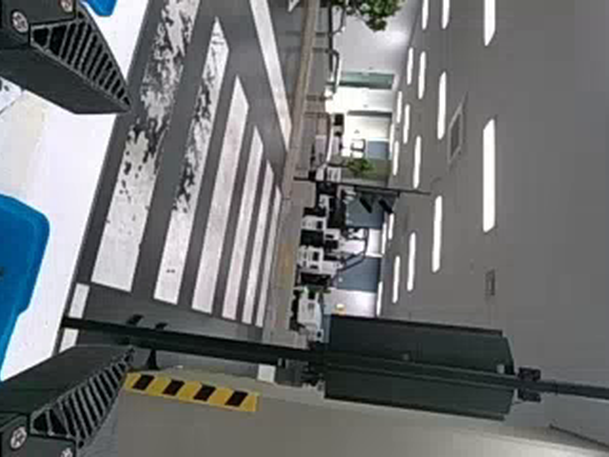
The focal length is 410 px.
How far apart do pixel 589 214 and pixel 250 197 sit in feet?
10.871

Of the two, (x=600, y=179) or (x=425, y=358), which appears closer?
(x=425, y=358)

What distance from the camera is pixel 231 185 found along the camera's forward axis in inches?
161.25

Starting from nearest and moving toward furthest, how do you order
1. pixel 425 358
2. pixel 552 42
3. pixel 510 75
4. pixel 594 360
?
pixel 425 358
pixel 594 360
pixel 552 42
pixel 510 75

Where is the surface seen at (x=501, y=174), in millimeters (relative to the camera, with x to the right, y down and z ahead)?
(2070, -574, 4443)

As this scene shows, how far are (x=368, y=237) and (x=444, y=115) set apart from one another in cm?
440.4

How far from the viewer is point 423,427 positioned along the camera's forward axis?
2.183 meters

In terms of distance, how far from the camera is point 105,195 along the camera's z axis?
6.535 ft

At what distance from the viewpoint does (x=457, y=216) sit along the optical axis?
601.8 cm

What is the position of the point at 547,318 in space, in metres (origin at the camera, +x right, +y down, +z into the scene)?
(1.790, 0.669, 3.130)

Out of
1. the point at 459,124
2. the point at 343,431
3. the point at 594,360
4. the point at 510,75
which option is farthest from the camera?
the point at 459,124

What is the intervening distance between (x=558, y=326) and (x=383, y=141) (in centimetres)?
743.3

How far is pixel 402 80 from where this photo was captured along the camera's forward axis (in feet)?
32.351

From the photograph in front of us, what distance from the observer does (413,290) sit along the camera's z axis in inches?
355.13

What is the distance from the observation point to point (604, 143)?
2.643m

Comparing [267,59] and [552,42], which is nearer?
[552,42]

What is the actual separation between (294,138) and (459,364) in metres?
6.161

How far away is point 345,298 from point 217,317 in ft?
24.352

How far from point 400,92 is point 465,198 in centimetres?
499.6

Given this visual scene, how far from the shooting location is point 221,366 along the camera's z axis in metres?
4.430

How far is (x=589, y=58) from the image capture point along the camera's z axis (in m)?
2.943

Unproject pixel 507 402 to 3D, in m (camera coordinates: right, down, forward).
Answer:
(0.768, 0.663, 1.603)

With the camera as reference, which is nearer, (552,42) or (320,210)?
(552,42)
